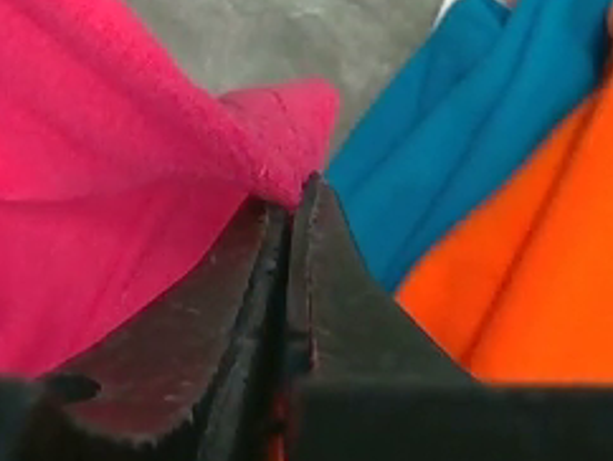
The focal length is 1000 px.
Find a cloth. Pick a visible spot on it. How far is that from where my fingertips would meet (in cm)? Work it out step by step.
Where the fingertips would meet: at (293, 207), depth ≈ 14.9 cm
Cloth: at (497, 74), depth ≈ 21.8 cm
Forward = object depth − fingertip depth = 21.8 − 14.9 = 6.9 cm
Right of the fingertips ≈ 4.2 cm
Down from the fingertips ≈ -2.0 cm
Straight-line distance = √(forward² + right² + down²) = √(6.9² + 4.2² + (-2.0)²) = 8.3 cm
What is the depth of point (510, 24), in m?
0.220
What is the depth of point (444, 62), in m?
0.224
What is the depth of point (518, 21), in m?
0.221
